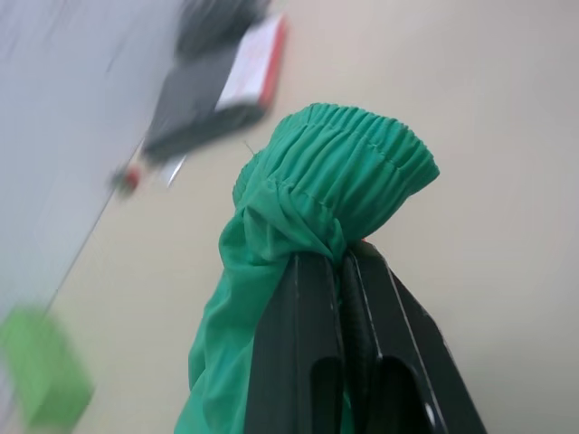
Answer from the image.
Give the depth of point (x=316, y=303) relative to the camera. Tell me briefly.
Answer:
Close to 6.5 centimetres.
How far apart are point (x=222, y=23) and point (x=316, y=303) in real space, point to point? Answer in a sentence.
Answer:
They're about 54.4 centimetres apart.
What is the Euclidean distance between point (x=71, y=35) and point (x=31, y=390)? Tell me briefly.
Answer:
Best guess: 45.2 centimetres.
